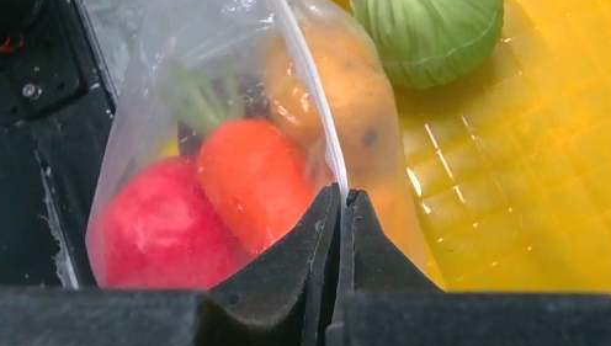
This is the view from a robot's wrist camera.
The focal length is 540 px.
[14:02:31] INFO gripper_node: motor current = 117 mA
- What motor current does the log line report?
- The log line reports a motor current of 117 mA.
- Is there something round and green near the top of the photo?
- Yes
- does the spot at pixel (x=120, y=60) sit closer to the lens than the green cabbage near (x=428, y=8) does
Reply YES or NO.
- NO.
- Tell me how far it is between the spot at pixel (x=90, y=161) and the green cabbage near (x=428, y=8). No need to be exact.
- About 271 millimetres.
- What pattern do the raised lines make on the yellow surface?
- Grid
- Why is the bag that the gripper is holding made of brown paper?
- The bag isn't brown paper; it is clear, see-through plastic.
